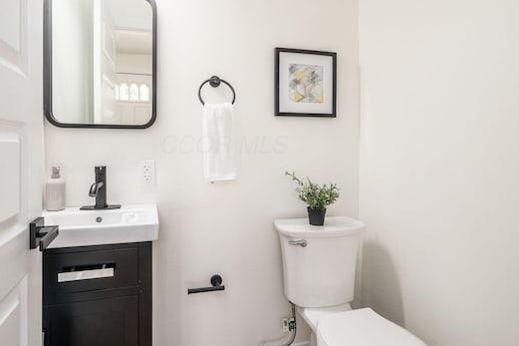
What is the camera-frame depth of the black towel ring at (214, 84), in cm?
151.7
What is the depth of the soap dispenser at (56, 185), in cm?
130.5
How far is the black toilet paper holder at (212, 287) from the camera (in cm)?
148.4
